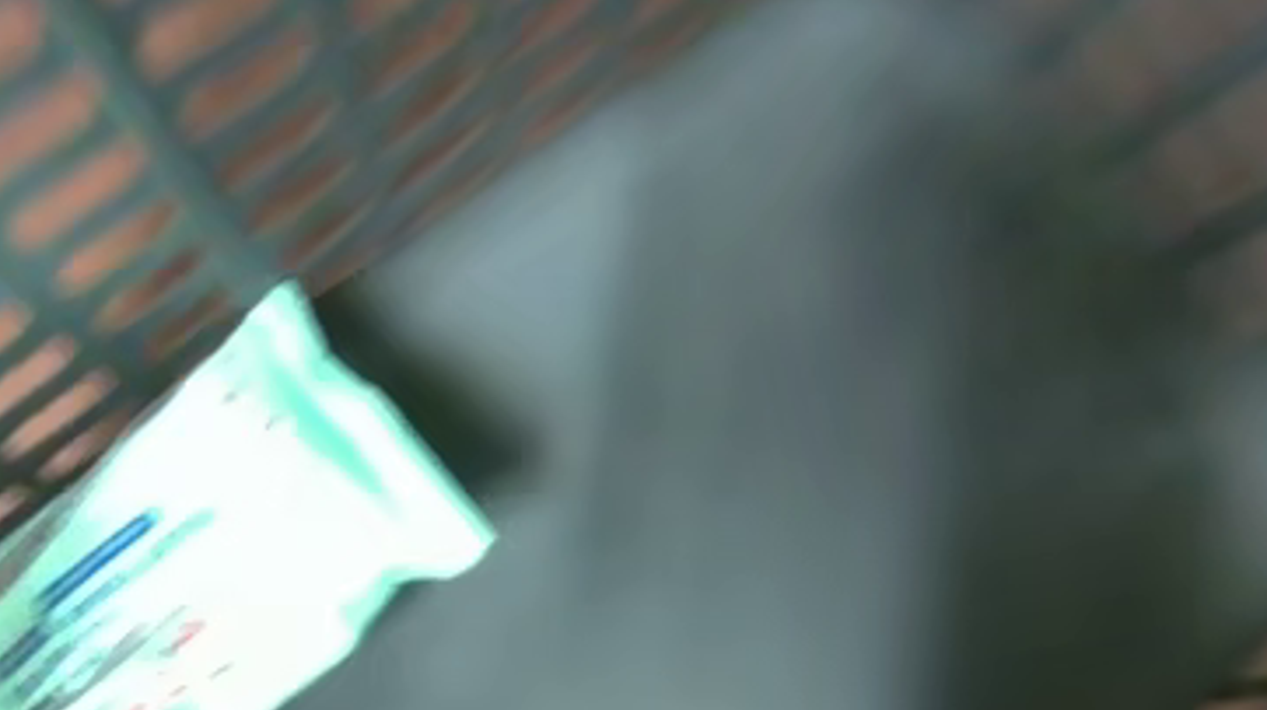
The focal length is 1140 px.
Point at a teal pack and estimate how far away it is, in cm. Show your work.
Position in the image: (190, 585)
Opposite edges: (84, 480), (275, 704)
Apparent size = √((275 - 84)² + (704 - 480)²) = 294 px
True size ≈ 6.6 cm
Distance from the camera = focal length · true size / apparent size = 1140 · 6.6 / 294 = 25.6 cm
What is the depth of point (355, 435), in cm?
25.5
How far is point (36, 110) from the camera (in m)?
0.180
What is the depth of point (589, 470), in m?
0.316
